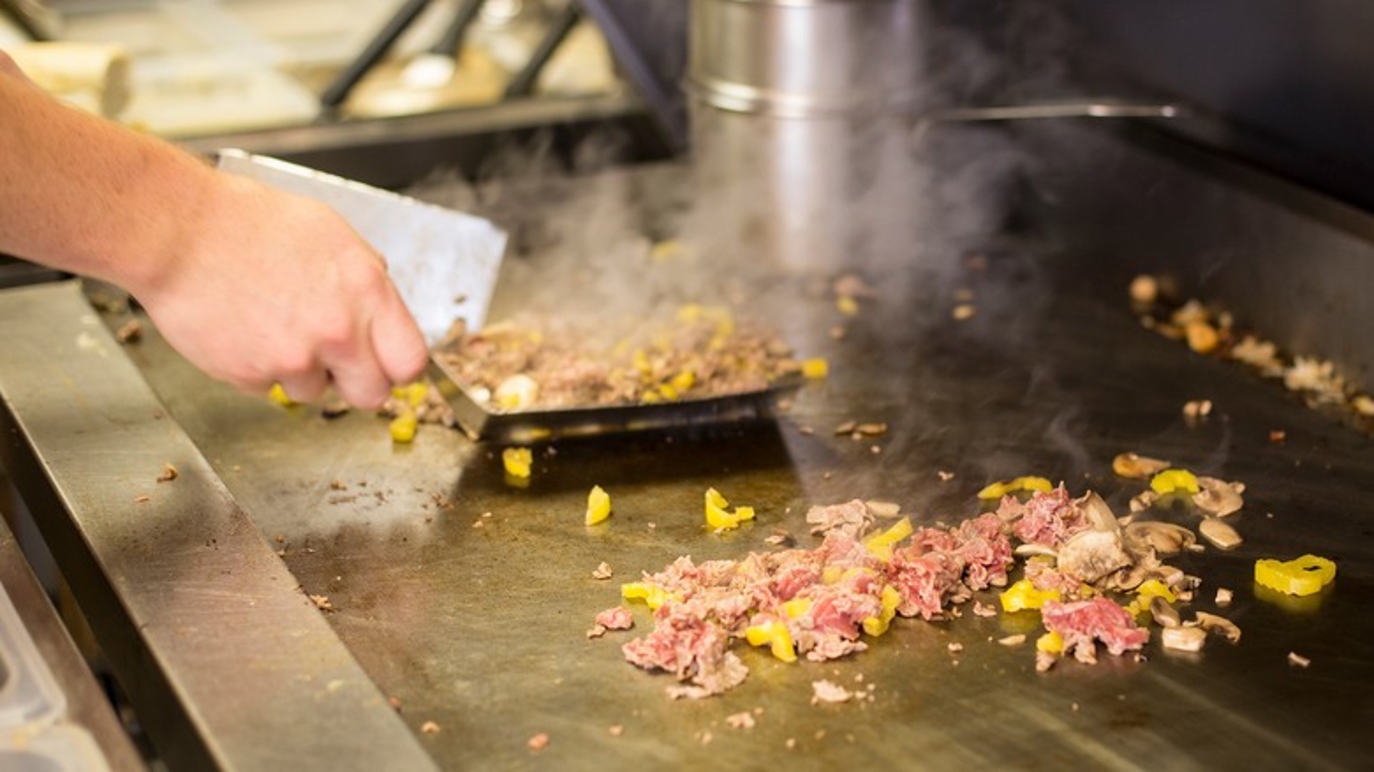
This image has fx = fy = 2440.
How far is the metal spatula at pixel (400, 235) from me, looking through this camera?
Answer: Depth: 1120 millimetres.
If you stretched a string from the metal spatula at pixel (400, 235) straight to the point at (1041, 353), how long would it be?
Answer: I'd say 312 millimetres.
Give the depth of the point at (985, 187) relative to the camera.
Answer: I'd estimate 1360 millimetres.
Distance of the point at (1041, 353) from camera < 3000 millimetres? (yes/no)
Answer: yes
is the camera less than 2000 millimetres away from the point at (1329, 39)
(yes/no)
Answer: yes
